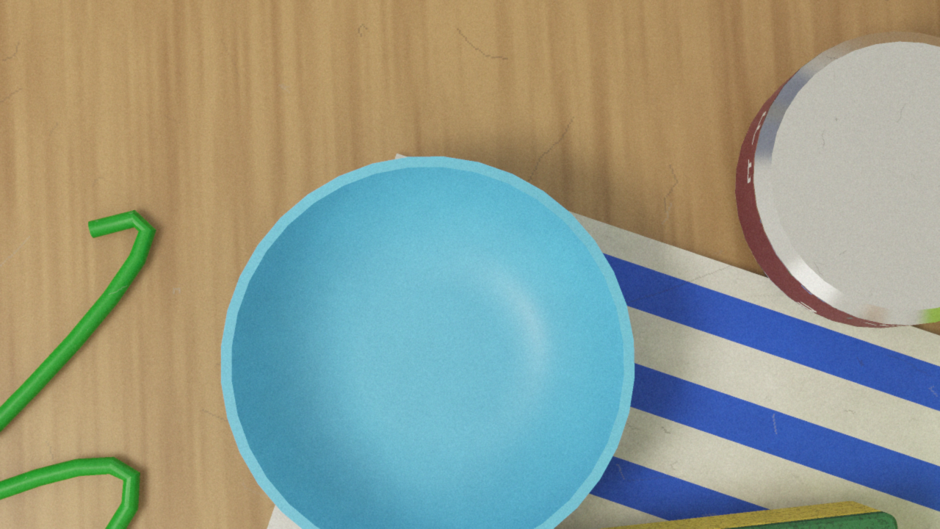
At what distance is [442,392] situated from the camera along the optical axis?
1.313ft

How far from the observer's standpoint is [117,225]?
405mm

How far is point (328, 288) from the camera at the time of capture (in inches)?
15.69

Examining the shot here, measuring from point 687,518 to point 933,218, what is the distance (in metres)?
0.115

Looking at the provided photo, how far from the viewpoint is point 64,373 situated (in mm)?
407

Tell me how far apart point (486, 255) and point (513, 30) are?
7.3 cm

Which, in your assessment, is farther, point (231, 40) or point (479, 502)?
point (231, 40)

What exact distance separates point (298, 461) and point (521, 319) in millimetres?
79

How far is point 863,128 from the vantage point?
14.77 inches

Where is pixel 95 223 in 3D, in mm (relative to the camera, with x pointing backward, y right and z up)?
(-405, -115, 13)

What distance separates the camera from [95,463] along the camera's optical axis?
40.0 centimetres

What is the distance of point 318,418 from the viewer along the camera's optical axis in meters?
0.396

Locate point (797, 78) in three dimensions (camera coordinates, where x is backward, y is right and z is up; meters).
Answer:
(-0.379, 0.094, 0.053)

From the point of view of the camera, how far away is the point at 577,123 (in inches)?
16.26

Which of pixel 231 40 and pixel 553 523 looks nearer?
pixel 553 523

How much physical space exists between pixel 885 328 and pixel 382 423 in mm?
157

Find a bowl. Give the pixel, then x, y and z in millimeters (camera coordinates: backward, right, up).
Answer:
(427,353), at (-401, -13, -27)
